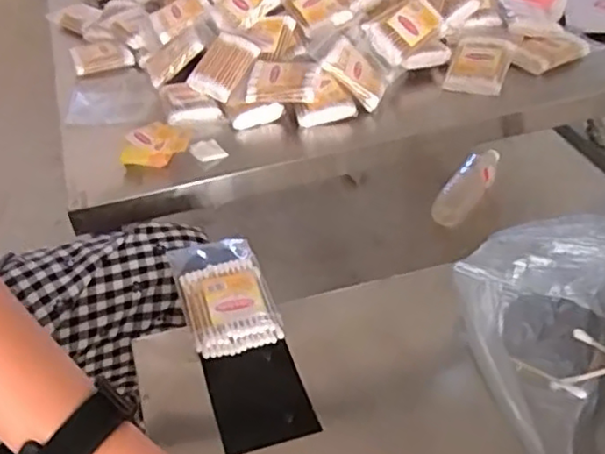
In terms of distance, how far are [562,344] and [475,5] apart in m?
0.47

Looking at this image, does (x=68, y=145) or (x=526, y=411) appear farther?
(x=68, y=145)

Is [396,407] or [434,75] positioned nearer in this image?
[396,407]

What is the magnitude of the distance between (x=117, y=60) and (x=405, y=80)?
34.7cm

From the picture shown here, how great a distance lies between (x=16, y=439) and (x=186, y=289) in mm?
190

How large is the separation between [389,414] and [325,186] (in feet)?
3.33

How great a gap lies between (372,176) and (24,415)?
1.18 metres

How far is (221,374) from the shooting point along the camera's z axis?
1.353ft

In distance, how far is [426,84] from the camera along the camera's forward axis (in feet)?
2.48

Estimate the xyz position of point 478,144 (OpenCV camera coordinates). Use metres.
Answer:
(0.348, -0.161, 1.363)

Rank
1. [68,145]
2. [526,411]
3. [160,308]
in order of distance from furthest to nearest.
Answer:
1. [68,145]
2. [160,308]
3. [526,411]

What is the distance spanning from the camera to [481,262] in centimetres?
40.3

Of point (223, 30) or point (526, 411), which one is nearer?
point (526, 411)

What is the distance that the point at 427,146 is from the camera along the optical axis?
1.37m

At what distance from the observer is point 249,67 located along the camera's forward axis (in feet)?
2.32

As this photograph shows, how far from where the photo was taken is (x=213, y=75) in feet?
2.32

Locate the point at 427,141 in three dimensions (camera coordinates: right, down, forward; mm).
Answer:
(249, -169, 1367)

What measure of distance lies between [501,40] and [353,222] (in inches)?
23.51

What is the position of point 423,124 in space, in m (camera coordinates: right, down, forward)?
(0.129, -0.111, 0.739)

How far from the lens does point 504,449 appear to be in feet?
1.25

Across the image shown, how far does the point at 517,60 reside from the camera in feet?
2.47

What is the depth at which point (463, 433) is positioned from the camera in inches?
15.53

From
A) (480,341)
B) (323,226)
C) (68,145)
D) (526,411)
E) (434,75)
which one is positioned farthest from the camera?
(323,226)
